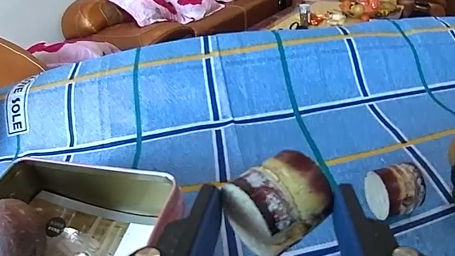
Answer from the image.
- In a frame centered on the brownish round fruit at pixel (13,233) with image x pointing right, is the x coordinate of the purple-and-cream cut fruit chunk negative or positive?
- positive
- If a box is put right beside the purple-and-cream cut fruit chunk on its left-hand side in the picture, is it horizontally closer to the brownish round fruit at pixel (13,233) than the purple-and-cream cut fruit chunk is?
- yes
